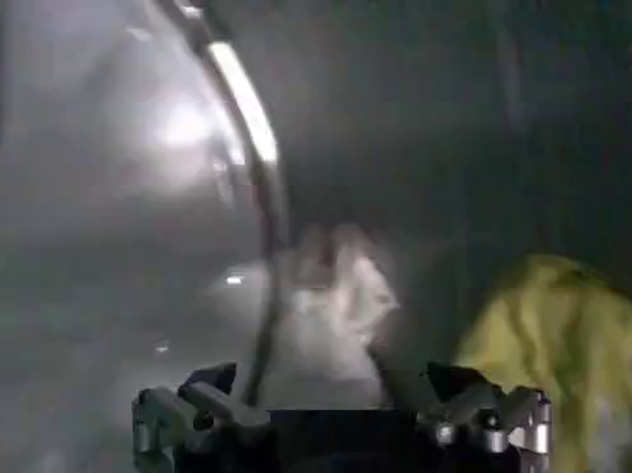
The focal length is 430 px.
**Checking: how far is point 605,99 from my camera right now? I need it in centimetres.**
28.6cm

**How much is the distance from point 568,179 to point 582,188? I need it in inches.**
0.4in

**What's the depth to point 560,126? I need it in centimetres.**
29.4cm

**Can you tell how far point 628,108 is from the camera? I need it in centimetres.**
28.1cm

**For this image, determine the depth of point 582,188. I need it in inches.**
11.4in

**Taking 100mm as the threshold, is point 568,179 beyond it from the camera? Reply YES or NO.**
YES

